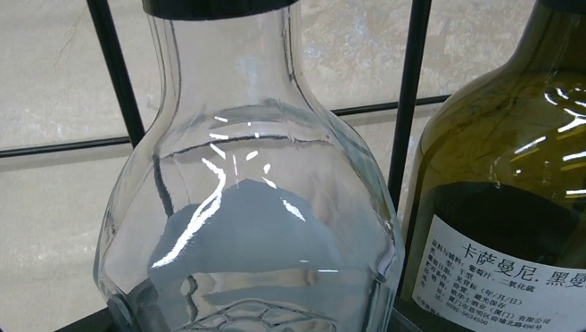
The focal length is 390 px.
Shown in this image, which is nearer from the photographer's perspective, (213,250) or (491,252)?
(213,250)

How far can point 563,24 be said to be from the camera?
0.103 metres

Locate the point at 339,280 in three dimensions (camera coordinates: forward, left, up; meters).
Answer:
(0.097, -0.012, -0.029)

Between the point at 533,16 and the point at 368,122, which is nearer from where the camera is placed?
the point at 533,16

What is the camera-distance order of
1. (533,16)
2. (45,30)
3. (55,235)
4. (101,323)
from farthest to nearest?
(45,30), (55,235), (533,16), (101,323)

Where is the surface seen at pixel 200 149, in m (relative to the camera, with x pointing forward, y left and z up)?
(0.095, 0.023, 0.004)

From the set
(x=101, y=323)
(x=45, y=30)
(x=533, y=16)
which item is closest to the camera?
(x=101, y=323)

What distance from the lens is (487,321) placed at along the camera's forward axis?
0.133m

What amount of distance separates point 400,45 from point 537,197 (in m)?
0.220

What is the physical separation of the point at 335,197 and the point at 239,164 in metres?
0.026

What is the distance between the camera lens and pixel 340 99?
0.293 meters

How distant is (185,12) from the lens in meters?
0.078

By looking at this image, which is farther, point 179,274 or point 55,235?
point 55,235

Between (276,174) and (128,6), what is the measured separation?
0.258m

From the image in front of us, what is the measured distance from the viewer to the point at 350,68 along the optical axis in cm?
29.8

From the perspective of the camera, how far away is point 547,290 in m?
0.119

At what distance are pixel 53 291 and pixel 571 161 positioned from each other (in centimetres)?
29.1

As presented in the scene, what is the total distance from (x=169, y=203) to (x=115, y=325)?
3.1 cm

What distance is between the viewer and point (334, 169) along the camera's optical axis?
0.338 ft

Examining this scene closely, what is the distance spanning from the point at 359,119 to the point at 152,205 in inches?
8.59

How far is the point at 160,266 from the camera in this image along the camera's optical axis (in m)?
0.090

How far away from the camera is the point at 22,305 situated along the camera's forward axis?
0.246m

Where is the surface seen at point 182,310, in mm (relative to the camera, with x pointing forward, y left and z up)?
(90, 27, -35)
